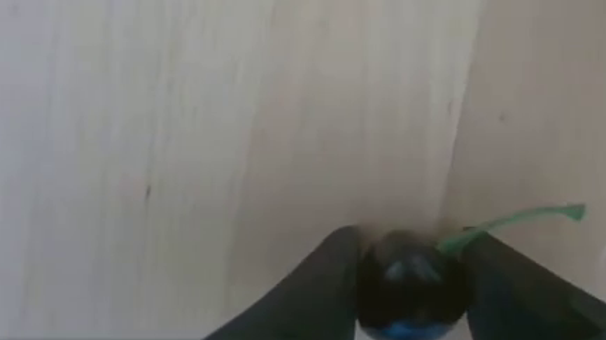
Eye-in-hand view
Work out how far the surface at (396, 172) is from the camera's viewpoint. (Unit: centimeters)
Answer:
9.1 cm
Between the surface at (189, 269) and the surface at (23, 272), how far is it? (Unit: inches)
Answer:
1.3 in
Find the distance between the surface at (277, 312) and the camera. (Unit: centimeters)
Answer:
6.4 cm
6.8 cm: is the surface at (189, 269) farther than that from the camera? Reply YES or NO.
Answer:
YES
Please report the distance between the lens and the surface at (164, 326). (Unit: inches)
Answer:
3.8 in
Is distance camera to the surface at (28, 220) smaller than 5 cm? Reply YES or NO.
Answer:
NO
